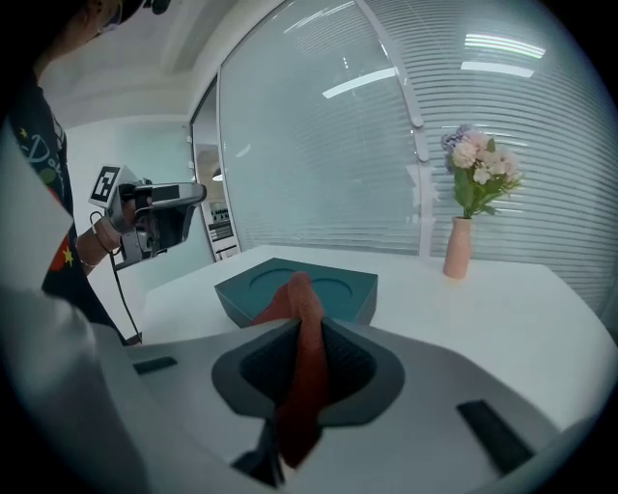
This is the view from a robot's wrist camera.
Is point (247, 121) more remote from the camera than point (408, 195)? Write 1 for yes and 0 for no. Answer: 1
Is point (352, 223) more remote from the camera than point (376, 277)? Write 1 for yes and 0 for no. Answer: 1
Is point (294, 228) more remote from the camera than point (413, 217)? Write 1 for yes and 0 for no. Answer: 1
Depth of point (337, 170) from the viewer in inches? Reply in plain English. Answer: The camera depth at point (337, 170) is 18.7 in.
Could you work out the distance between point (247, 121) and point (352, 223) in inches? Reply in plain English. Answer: The distance of point (247, 121) from point (352, 223) is about 32.4 in.
